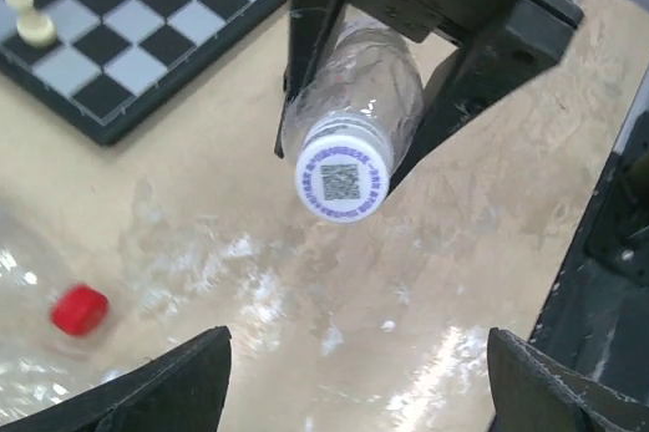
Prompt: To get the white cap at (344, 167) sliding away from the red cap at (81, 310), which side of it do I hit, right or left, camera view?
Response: left

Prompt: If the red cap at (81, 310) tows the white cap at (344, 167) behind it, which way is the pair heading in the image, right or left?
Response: left

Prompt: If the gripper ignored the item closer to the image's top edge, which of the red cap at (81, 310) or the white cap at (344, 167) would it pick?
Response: the red cap

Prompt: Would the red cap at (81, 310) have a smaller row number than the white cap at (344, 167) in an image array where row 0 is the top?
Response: no

